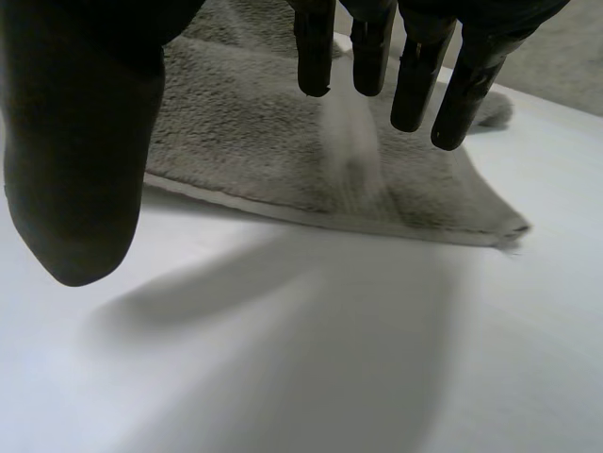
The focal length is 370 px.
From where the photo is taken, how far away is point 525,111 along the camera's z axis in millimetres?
462

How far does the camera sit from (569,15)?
0.506 m

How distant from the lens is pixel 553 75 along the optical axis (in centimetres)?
54.0

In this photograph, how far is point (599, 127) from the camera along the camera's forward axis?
0.462 meters

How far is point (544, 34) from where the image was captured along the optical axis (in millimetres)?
530

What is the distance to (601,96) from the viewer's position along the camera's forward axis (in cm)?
51.5
